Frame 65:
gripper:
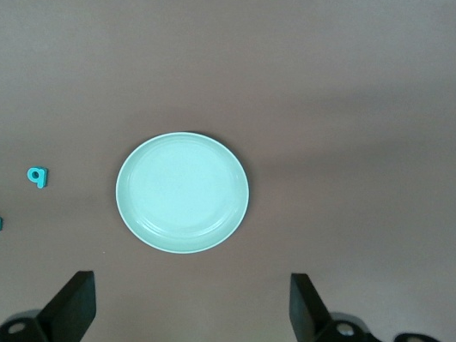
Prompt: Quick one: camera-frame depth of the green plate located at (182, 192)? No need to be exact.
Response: 52 centimeters

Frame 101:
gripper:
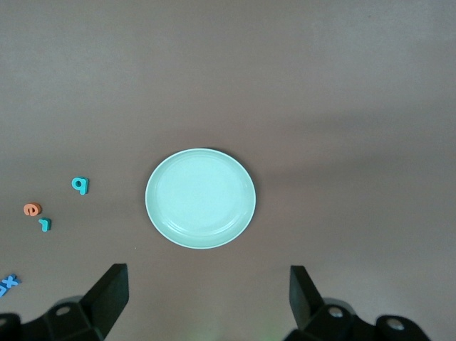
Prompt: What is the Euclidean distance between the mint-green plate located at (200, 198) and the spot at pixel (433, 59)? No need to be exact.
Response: 47 centimeters

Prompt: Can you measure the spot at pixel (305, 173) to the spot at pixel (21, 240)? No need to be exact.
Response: 57 centimeters

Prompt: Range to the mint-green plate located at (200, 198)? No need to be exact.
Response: 52 centimeters

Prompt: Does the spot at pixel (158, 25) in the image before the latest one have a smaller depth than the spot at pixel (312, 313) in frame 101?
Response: nope

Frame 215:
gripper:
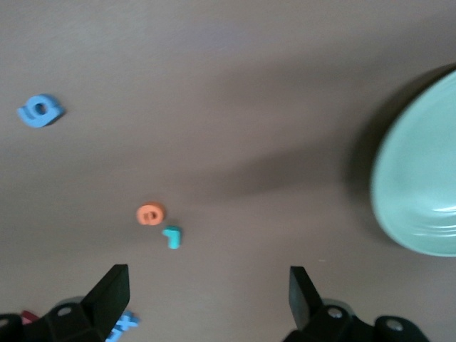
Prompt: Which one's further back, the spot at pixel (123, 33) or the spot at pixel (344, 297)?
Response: the spot at pixel (344, 297)

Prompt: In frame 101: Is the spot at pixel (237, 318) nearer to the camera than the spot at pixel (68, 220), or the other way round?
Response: the spot at pixel (68, 220)

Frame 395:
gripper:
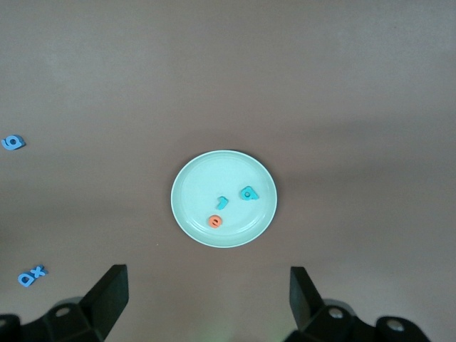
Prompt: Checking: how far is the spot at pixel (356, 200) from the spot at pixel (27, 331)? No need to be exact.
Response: 55 centimeters

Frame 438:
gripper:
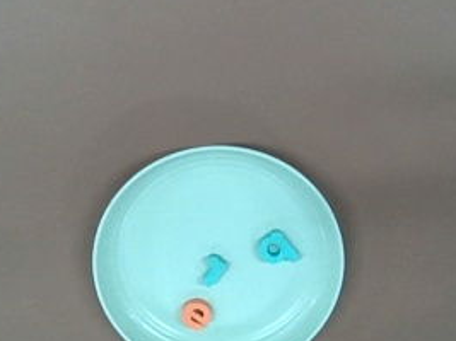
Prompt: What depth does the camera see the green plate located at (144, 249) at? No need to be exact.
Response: 54 centimeters

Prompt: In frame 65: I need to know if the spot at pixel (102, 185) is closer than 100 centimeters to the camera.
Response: yep

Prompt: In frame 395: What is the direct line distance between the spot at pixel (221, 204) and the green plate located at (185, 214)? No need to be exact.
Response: 7 centimeters

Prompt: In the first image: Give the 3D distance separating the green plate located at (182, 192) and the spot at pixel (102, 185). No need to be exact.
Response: 13 centimeters

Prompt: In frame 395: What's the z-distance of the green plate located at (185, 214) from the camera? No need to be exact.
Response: 54 centimeters

